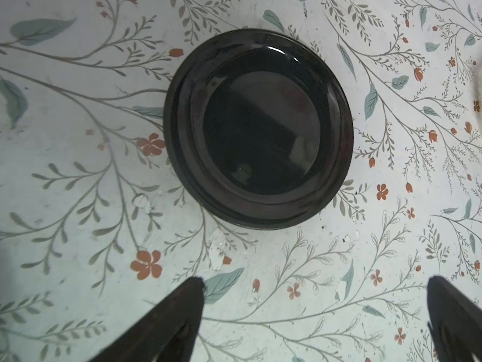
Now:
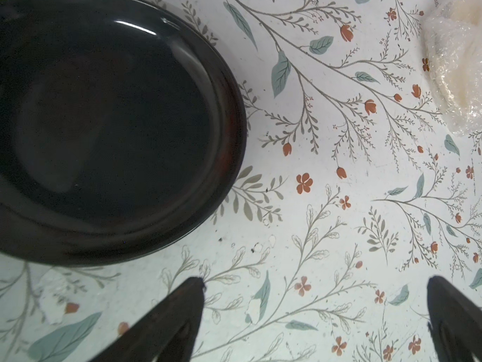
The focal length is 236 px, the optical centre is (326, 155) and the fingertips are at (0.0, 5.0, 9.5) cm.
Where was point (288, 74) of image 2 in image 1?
[376, 102]
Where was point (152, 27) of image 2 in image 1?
[299, 60]
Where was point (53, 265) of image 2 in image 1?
[222, 222]
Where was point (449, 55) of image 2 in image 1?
out of view
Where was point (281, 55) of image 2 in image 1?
[372, 87]
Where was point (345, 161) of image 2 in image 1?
[412, 178]
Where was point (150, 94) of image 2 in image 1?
[293, 108]
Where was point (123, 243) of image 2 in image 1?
[265, 217]
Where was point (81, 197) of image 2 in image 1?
[243, 176]
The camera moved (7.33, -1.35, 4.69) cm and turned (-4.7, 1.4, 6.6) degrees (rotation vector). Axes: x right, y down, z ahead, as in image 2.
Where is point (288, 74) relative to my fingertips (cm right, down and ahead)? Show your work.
Same point in image 1: (376, 102)
Lens distortion: small
Without the rotation = (376, 102) rotated by (4.7, -1.4, -6.6) degrees = (363, 76)
Parallax in x = 363 − 288 = 75 px
Pixels from centre = 363 − 326 = 37 px
Depth = (focal length × move right − pixels from centre × move ahead) ÷ parallax = (236 × 7.33 − 37 × 4.69) ÷ 75 = (1729.88 − 173.53) ÷ 75 = 1556.35 ÷ 75 = 20.8 cm
Right of the camera ≈ -3.4 cm
Down from the camera ≈ -6.7 cm
Offset = (right, down, depth) − fingertips = (-3.4, -6.7, 20.8) − (0.0, 5.0, 9.5) = (-3.4, -11.7, 11.3) cm
If I closed now, would that point be between the fingertips? no
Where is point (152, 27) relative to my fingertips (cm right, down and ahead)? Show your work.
Same point in image 1: (299, 60)
Lens distortion: small
Without the rotation = (299, 60) rotated by (4.7, -1.4, -6.6) degrees = (280, 41)
Parallax in x = 280 − 152 = 128 px
Pixels from centre = 280 − 326 = -46 px
Depth = (focal length × move right − pixels from centre × move ahead) ÷ parallax = (236 × 7.33 − (-46) × 4.69) ÷ 128 = (1729.88 − (-215.74)) ÷ 128 = 1945.62 ÷ 128 = 15.2 cm
Right of the camera ≈ -11.2 cm
Down from the camera ≈ -7.7 cm
Offset = (right, down, depth) − fingertips = (-11.2, -7.7, 15.2) − (0.0, 5.0, 9.5) = (-11.2, -12.7, 5.7) cm
If I closed now, would that point be between the fingertips? no
